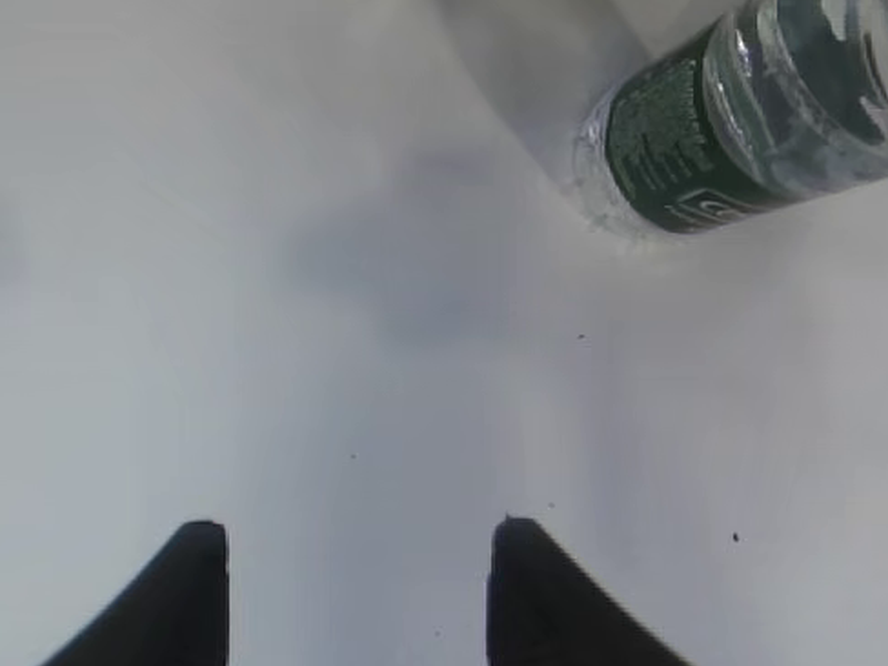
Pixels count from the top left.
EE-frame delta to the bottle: Right by 10.7 centimetres / up by 5.0 centimetres / forward by 12.9 centimetres.
